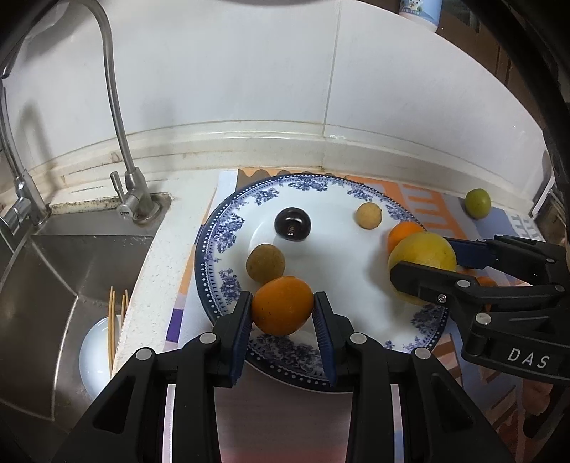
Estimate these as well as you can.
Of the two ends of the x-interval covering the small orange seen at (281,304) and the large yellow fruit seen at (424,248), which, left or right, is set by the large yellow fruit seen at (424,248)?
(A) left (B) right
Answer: (B) right
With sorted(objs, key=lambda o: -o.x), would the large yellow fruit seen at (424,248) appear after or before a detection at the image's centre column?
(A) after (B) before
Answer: (B) before
